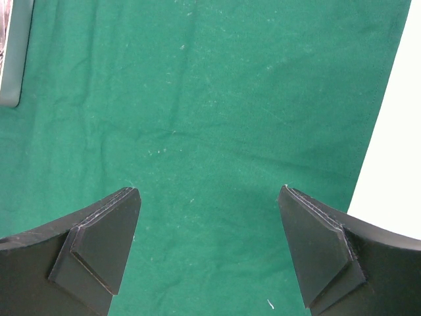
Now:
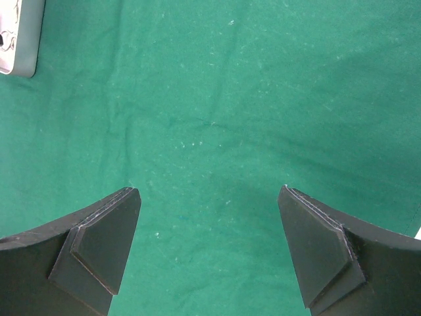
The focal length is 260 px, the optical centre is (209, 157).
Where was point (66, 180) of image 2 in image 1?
[50, 196]
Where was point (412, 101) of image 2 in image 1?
[329, 98]
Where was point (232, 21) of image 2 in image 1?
[183, 46]
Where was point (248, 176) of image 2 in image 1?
[207, 175]
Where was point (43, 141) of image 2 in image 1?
[28, 162]
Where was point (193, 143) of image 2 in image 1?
[158, 151]
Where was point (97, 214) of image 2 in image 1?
on the gripper
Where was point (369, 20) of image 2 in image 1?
[288, 37]
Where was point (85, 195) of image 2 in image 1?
[68, 208]
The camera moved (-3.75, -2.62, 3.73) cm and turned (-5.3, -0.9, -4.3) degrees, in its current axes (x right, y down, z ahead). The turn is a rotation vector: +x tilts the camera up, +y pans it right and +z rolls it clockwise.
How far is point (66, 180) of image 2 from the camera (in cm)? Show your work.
In image 1: (50, 196)
Lens distortion: small
Without the rotation = (50, 196) rotated by (5.3, 0.9, 4.3) degrees = (55, 160)
Shift in y = 160 - 180 = -20 px
Pixels from centre = 160 - 157 = 3 px
Depth = (focal length · move down - pixels from centre · move ahead) / shift = (260 · (-2.62) - 3 · 3.73) / (-20) = (-681.2 - 11.19) / (-20) = -692.39 / (-20) = 34.6 cm
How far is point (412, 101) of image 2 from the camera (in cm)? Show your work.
In image 1: (329, 98)
Lens distortion: small
Without the rotation = (329, 98) rotated by (5.3, 0.9, 4.3) degrees = (342, 81)
Shift in x = 342 - 412 = -70 px
Pixels from centre = 342 - 209 = 133 px
Depth = (focal length · move right - pixels from centre · move ahead) / shift = (260 · (-3.75) - 133 · 3.73) / (-70) = (-975 - 496.09) / (-70) = -1471.09 / (-70) = 21.0 cm
